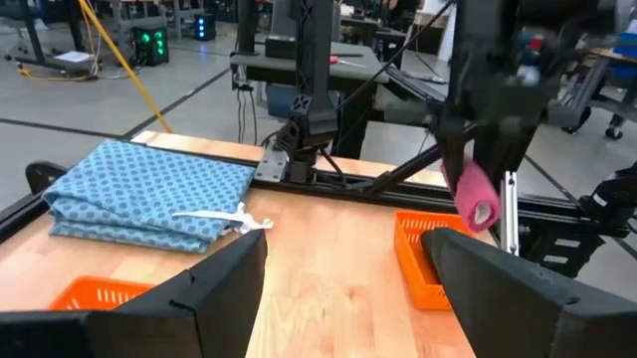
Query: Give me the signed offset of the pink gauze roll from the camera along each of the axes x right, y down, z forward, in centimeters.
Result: (15.3, 1.7, 31.7)
